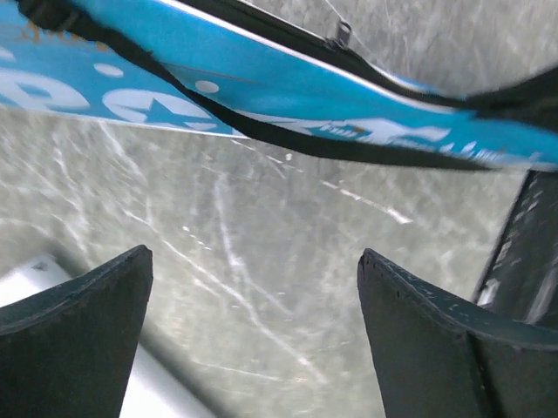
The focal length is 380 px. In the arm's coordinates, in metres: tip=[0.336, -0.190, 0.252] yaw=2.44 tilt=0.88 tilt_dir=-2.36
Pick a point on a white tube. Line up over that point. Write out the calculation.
White tube: pixel (157, 396)
Spot straight below the gripper: (241, 225)
Offset right in the image ≈ -0.075 m
Offset up in the image ≈ -0.154 m
Image right, in the arm's axes = (cos(yaw), sin(yaw)) = (cos(2.44), sin(2.44)) = (-0.764, 0.645)
Image up, in the arm's axes = (-sin(yaw), cos(yaw)) = (-0.645, -0.764)
Move = offset right × image right + offset up × image up = -0.075 × (-0.764, 0.645) + (-0.154) × (-0.645, -0.764) = (0.157, 0.069) m
Target = tip + move = (0.336, -0.190) + (0.157, 0.069) = (0.493, -0.121) m
Length of the move = √(0.157² + 0.069²) = 0.171 m
Lined up already (within 0.02 m)? 0.171 ≥ 0.02, so no
